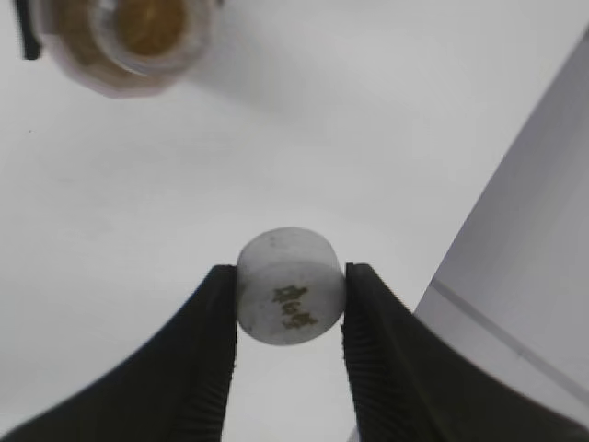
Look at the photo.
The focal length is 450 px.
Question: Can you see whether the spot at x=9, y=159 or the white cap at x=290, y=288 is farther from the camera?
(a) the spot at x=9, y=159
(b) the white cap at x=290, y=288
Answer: (a) the spot at x=9, y=159

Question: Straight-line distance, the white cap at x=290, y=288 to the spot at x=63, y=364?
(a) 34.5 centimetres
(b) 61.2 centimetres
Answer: (a) 34.5 centimetres

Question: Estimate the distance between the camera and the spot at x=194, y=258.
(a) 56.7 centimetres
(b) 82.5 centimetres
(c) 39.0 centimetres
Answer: (c) 39.0 centimetres

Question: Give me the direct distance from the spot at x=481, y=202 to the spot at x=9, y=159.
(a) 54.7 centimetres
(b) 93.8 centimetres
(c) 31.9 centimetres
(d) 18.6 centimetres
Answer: (a) 54.7 centimetres

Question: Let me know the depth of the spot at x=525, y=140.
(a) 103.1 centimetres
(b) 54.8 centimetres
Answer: (b) 54.8 centimetres

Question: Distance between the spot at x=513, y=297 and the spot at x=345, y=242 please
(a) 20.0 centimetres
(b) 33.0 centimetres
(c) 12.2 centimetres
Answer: (b) 33.0 centimetres

